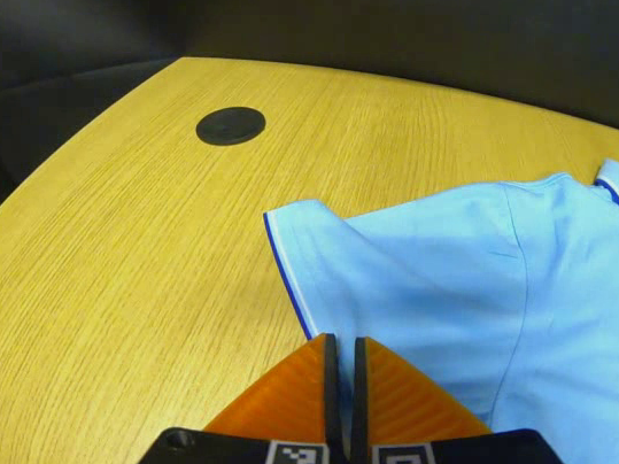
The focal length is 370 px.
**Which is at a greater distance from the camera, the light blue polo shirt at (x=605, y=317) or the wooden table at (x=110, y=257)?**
wooden table

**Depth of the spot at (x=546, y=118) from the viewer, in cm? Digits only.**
29.9

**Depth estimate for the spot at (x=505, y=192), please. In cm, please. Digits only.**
22.2

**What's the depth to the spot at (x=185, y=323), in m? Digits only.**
0.174

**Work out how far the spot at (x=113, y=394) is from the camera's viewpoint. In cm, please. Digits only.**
14.6

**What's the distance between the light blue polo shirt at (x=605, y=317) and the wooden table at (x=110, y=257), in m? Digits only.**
0.293

